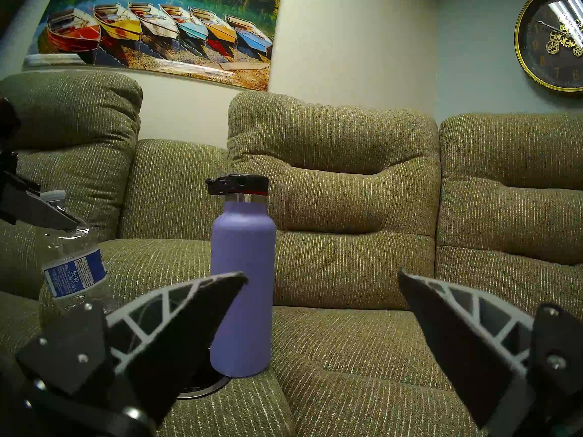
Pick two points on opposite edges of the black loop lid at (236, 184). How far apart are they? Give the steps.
Physical size ≈ 7.1 cm
Edges: (206, 184), (268, 184)
Apparent size = 268 - 206 = 62 px
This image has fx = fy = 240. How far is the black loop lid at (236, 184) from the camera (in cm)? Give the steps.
Distance from the camera = focal length * physical size / apparent size = 240 * 7.1 / 62 = 27.5 cm
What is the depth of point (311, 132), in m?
0.76
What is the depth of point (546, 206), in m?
0.56
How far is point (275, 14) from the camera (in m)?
1.12
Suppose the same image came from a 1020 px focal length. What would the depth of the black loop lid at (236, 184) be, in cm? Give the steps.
Distance from the camera = focal length * physical size / apparent size = 1020 * 7.1 / 62 = 116.8 cm
